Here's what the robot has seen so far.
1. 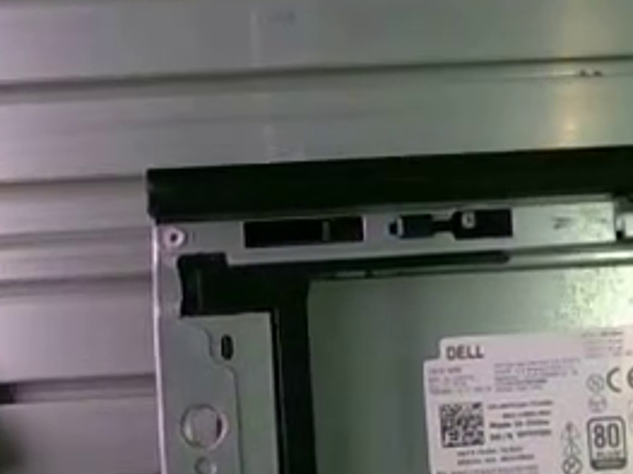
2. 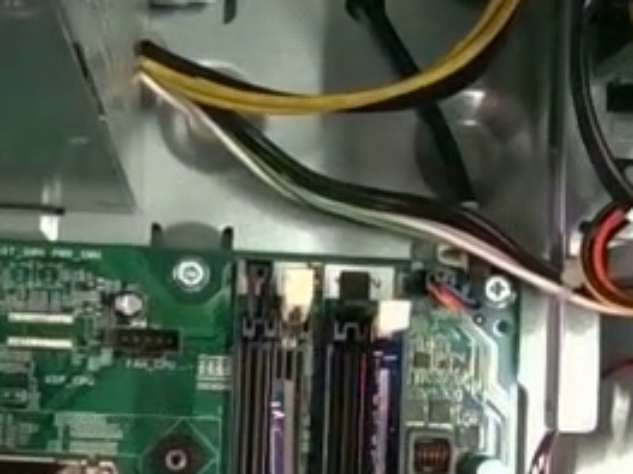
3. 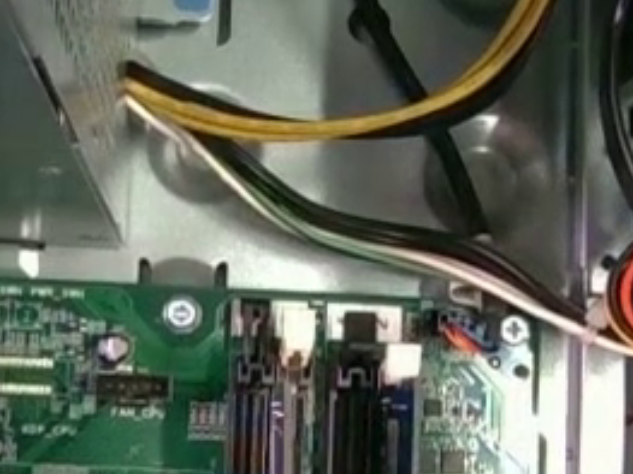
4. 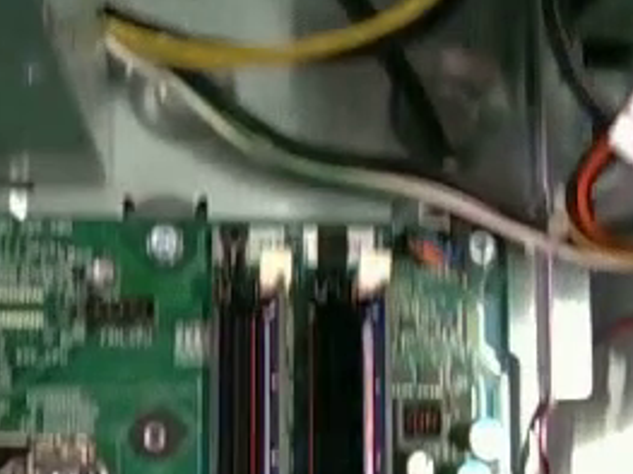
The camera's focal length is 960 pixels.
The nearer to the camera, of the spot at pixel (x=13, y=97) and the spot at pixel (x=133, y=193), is the spot at pixel (x=13, y=97).
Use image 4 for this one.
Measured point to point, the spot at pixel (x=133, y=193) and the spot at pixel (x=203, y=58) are 42 mm apart.
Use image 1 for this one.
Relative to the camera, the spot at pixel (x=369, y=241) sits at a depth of 216 mm.
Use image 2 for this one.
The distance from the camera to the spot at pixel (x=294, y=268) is 225 mm.
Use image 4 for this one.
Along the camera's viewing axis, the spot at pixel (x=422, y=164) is 225 mm out.
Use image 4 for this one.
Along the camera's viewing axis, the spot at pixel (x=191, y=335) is 213 mm out.
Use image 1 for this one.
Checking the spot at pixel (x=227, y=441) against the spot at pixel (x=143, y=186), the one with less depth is the spot at pixel (x=227, y=441).
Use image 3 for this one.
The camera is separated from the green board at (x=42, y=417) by 197 mm.
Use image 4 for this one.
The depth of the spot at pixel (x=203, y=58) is 202 mm.
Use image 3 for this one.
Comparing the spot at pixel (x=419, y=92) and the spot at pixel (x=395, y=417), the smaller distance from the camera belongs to the spot at pixel (x=395, y=417).
